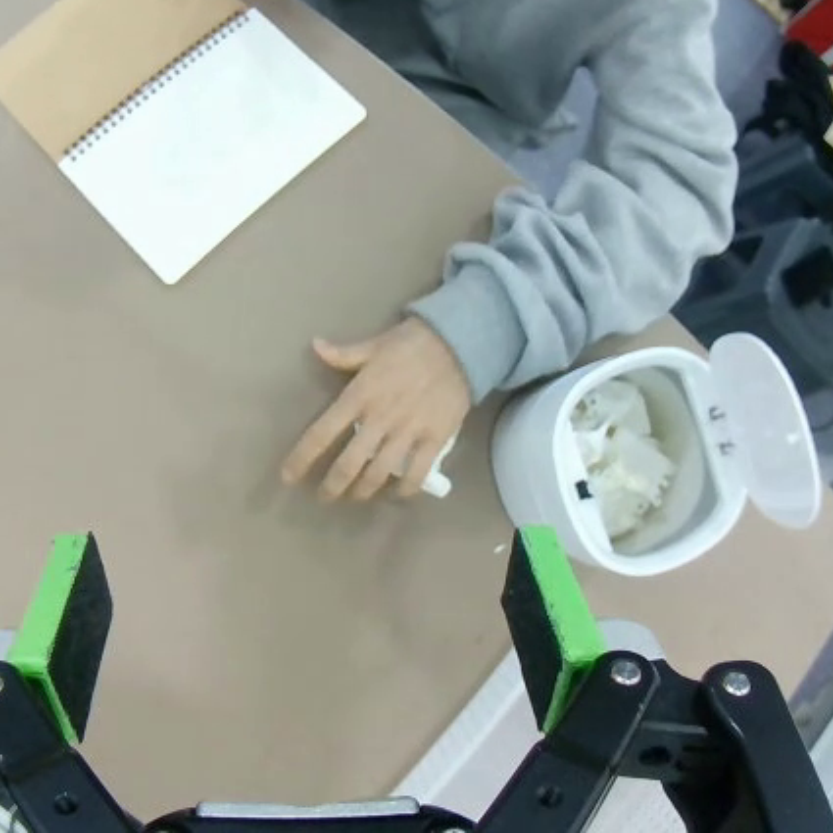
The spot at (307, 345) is 0.0 cm above the table.
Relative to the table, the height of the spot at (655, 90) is 9.8 cm.
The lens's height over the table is 52.1 cm.
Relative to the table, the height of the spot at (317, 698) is 0.0 cm.
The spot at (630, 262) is 7.4 cm above the table.
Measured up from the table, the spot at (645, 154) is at 7.9 cm.
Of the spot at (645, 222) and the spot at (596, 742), the spot at (596, 742) is higher.
